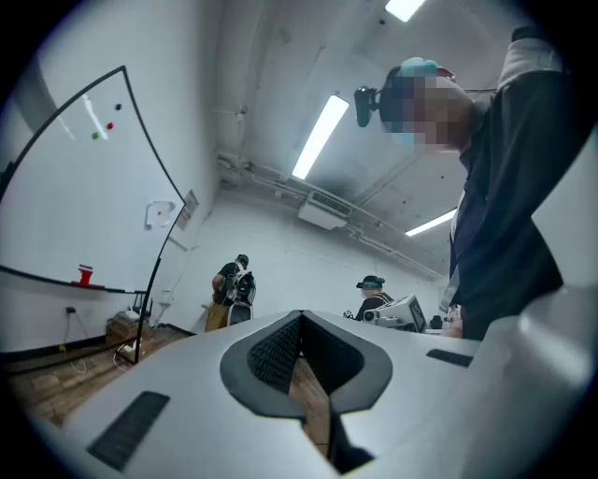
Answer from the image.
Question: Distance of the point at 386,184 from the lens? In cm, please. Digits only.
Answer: 228

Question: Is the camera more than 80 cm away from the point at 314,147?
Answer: Yep.

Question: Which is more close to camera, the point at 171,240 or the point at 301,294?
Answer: point at 171,240

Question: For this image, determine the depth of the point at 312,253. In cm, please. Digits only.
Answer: 312

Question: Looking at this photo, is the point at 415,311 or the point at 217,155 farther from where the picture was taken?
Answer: point at 217,155

